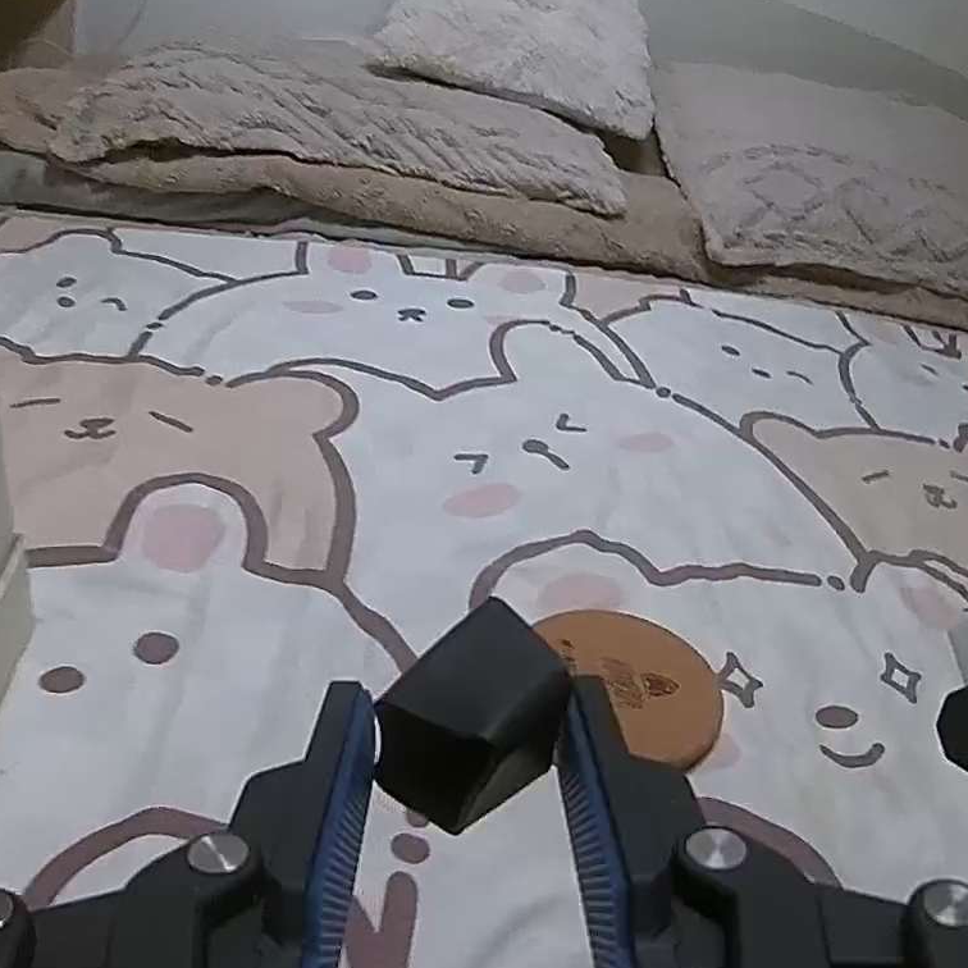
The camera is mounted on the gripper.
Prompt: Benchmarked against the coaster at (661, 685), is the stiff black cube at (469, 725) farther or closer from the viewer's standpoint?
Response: Closer

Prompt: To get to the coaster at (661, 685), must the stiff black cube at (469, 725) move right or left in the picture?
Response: Right

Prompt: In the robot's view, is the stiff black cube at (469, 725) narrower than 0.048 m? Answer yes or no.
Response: Yes

